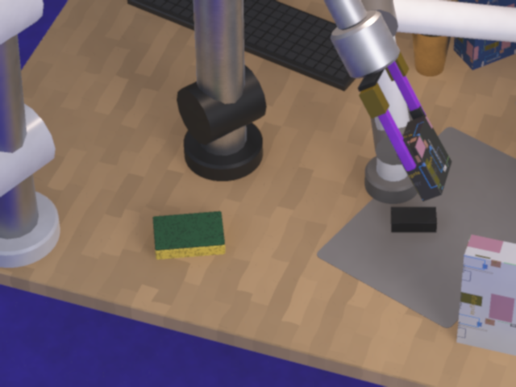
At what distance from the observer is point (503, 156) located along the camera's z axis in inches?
117.64

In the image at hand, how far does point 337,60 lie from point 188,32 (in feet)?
0.876

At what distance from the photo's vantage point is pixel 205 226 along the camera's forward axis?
112.52 inches

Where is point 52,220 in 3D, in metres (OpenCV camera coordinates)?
(-0.309, 0.041, 2.860)

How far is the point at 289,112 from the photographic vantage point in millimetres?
3071

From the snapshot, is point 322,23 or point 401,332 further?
point 322,23

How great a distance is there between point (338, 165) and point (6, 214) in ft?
1.754

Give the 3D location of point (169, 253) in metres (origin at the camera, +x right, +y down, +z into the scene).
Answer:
(-0.132, 0.090, 2.838)

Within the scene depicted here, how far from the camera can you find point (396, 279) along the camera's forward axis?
9.216 feet

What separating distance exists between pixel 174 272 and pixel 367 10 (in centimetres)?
49.8

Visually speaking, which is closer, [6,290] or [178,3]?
[178,3]

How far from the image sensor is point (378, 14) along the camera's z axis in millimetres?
2396

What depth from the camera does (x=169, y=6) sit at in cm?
323.9

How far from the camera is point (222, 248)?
2841mm

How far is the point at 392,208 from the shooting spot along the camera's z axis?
2.882 m

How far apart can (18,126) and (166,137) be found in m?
0.393

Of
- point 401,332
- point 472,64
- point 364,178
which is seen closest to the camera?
point 401,332
